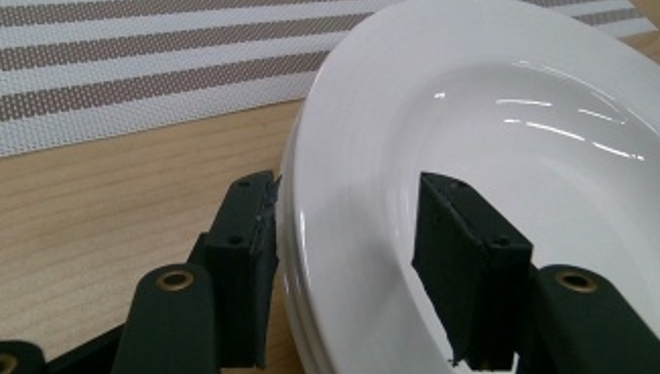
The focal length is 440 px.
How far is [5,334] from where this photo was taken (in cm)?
11.7

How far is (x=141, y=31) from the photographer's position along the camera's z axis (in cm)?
18.5

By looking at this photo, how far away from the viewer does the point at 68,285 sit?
5.06 inches

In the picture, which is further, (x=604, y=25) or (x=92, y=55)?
(x=604, y=25)

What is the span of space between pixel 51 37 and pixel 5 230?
8.3cm

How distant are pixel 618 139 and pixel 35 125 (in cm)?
23.1

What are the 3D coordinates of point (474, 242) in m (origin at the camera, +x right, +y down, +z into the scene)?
(0.024, 0.009, 0.074)

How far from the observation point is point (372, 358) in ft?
0.265

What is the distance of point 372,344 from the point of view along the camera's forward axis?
0.270 feet

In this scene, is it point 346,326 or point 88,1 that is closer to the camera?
point 346,326

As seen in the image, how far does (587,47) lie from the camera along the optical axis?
0.194 meters

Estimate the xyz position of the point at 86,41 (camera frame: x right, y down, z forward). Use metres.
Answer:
(-0.099, -0.059, 0.173)

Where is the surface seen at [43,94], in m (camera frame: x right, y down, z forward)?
(-0.105, -0.034, 0.156)

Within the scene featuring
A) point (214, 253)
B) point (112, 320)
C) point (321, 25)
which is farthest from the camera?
point (321, 25)

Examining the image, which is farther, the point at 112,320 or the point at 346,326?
the point at 112,320

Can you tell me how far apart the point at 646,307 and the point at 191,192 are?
180mm

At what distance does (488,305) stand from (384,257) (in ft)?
0.086

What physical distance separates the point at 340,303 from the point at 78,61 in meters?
0.148

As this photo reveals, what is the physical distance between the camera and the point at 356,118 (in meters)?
0.115

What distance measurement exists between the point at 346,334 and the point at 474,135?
12.2 centimetres

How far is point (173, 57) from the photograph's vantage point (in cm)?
18.4

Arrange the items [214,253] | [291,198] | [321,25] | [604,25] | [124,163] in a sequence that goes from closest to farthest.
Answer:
1. [214,253]
2. [291,198]
3. [124,163]
4. [321,25]
5. [604,25]

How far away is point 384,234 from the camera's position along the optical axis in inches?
3.86
